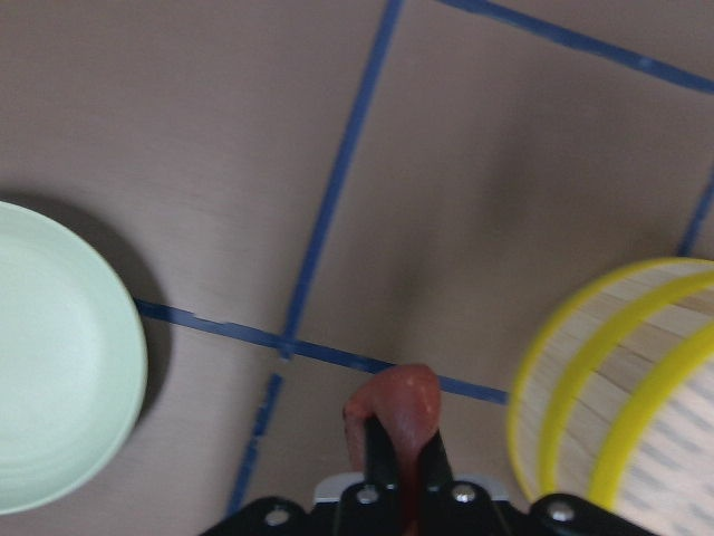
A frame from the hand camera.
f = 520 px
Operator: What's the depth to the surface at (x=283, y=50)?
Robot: approximately 12.6 in
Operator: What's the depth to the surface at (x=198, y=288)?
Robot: approximately 13.3 in
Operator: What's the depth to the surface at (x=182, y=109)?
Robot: approximately 12.7 in
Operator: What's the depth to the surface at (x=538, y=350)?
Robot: approximately 13.8 in
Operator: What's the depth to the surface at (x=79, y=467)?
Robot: approximately 13.0 in
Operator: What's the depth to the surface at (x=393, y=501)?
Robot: approximately 4.5 in
